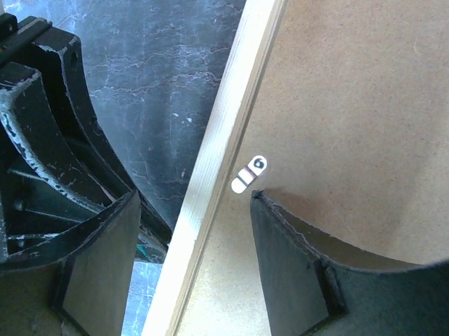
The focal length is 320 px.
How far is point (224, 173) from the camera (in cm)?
15.9
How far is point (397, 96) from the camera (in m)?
0.124
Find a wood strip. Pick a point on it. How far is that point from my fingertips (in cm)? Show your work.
Where the fingertips would meet: at (194, 198), depth ≈ 15.0 cm
Wood strip: at (196, 230), depth ≈ 16.0 cm
Forward = object depth - fingertip depth = 16.0 - 15.0 = 1.0 cm
Right of the fingertips ≈ 0.1 cm
Down from the fingertips ≈ 1.8 cm
Distance = √(forward² + right² + down²) = √(1.0² + 0.1² + 1.8²) = 2.1 cm
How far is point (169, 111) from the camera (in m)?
0.193
